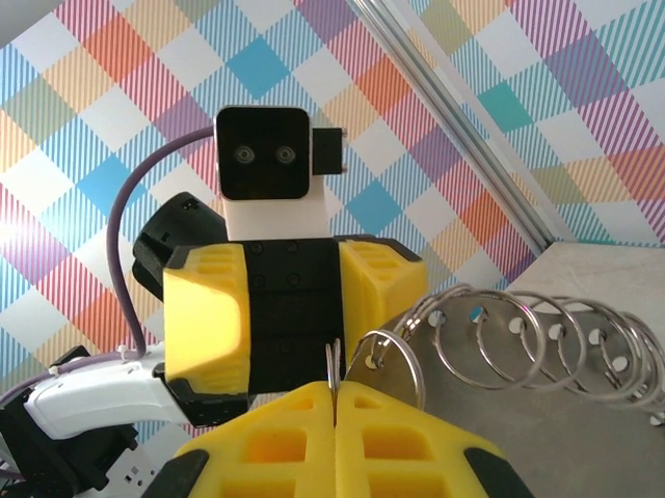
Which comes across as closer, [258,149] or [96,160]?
[258,149]

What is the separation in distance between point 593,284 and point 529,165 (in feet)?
0.82

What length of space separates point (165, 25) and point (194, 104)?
14.6cm

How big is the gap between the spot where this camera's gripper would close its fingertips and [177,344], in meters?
0.05

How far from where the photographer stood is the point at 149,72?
0.73m

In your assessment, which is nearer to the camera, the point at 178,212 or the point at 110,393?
the point at 178,212

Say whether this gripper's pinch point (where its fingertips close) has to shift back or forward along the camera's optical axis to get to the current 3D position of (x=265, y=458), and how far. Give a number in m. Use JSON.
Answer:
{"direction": "back", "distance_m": 0.021}

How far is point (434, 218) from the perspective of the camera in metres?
0.85

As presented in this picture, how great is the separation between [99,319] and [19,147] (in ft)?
1.08

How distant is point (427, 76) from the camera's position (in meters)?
0.80

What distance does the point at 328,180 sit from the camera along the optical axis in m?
0.81

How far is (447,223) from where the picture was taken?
2.814ft

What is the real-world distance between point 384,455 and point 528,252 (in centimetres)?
93.7

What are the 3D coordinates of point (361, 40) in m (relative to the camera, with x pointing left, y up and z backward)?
(-0.066, 0.412, -0.798)

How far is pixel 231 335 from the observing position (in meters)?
0.11

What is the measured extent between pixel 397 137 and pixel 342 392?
79.7 cm

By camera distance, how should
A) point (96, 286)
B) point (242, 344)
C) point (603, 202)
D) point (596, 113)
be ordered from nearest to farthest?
point (242, 344)
point (596, 113)
point (603, 202)
point (96, 286)

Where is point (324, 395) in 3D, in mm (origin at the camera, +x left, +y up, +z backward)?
(1, -29, -82)

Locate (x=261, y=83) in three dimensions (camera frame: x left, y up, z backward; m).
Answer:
(0.125, 0.316, -0.769)

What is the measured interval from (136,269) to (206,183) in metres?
0.53

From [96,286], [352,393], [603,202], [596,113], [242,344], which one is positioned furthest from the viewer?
[96,286]

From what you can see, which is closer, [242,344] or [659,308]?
[242,344]

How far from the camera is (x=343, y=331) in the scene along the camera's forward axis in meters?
0.18

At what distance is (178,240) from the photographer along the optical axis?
0.823 feet

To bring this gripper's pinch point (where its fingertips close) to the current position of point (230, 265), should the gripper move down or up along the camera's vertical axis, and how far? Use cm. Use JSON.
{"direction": "up", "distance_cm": 3.0}

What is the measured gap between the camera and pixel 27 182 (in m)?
0.71

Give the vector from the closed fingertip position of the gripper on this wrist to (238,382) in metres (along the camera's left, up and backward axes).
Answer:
(0.028, -0.004, -0.028)
